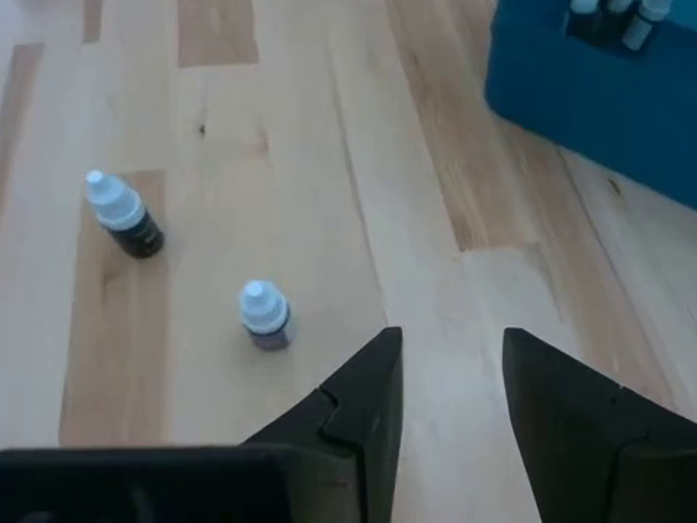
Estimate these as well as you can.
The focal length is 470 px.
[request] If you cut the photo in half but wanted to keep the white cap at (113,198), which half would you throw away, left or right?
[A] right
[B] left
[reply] A
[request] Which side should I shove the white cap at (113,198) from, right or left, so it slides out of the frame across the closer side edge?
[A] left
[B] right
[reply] B
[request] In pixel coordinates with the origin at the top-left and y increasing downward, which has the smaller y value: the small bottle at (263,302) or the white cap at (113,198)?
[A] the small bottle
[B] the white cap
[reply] B
